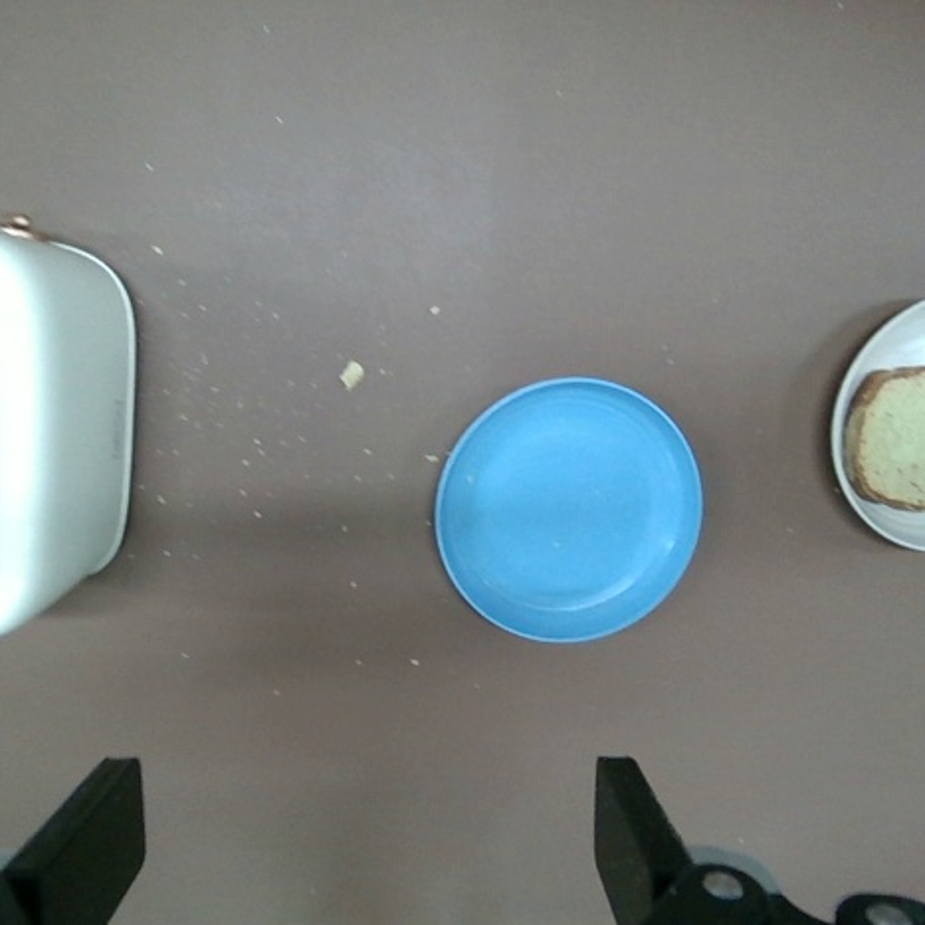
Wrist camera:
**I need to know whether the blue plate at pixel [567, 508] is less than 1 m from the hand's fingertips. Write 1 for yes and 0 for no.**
1

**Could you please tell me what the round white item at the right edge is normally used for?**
Holding or serving food.

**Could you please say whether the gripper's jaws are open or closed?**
They are open.

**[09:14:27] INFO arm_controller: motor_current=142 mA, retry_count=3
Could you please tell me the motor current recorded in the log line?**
The recorded motor current is 142 mA.

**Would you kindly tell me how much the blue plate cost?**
Sorry, the photo can't show that.

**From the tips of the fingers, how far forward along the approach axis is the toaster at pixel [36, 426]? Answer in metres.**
Roughly 0.24 m.

